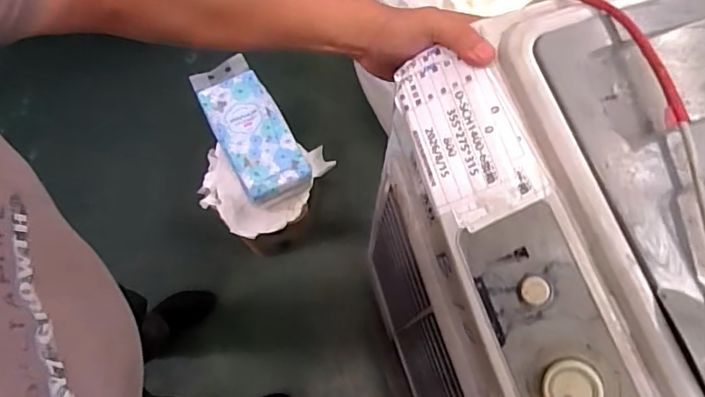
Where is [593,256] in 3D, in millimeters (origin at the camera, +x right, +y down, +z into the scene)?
(175, 42, 383)

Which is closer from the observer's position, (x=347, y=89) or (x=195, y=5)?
(x=195, y=5)

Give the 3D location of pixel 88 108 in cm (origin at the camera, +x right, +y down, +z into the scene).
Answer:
(-84.5, -28.7, 168.6)

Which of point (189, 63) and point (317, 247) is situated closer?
point (317, 247)

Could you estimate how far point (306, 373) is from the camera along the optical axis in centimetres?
143.4

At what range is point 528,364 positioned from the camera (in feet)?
1.286

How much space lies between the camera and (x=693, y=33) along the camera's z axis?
1.403 feet

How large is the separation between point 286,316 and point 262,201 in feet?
1.263

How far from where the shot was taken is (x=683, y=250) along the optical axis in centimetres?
37.7

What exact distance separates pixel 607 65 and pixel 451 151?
139 mm

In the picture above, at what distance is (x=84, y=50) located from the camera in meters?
1.732

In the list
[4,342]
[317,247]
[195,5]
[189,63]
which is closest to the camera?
[4,342]

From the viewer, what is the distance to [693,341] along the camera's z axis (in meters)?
0.347

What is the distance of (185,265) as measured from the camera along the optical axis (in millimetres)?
1557

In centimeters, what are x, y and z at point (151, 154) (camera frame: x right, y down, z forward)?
(-64.0, -13.9, 167.9)

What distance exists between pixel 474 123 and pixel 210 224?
131.4 centimetres

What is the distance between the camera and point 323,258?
1558 mm

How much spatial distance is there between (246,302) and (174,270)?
240 mm

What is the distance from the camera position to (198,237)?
5.262 feet

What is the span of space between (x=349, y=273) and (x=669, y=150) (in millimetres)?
1160

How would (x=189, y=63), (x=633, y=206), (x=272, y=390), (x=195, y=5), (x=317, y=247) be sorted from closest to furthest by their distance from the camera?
(x=633, y=206)
(x=195, y=5)
(x=272, y=390)
(x=317, y=247)
(x=189, y=63)

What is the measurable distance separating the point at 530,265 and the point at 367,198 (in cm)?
120.3
